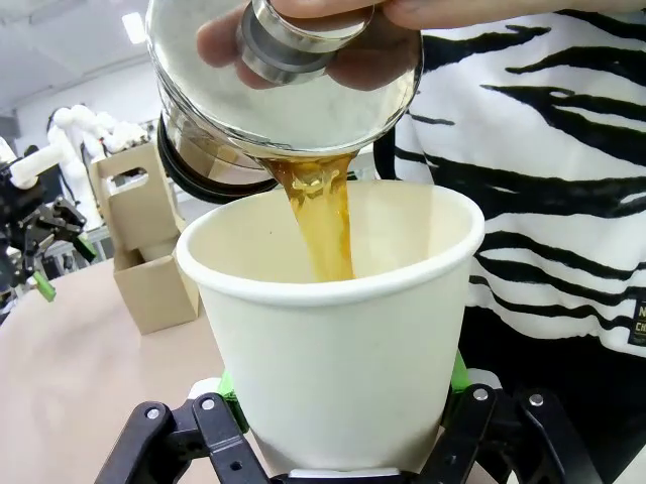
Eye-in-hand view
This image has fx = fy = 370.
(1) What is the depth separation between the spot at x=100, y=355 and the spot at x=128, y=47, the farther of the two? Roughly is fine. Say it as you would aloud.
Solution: Three hundred eighty-four centimetres
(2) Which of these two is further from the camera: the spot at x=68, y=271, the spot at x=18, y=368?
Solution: The spot at x=68, y=271
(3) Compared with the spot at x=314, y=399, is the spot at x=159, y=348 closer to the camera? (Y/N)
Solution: N
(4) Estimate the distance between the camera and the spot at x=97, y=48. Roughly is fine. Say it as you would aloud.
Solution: Three hundred sixty-two centimetres
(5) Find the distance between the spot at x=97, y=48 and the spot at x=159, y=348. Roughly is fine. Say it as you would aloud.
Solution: Five hundred four centimetres
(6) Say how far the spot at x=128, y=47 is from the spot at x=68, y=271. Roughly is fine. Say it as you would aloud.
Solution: Four hundred two centimetres
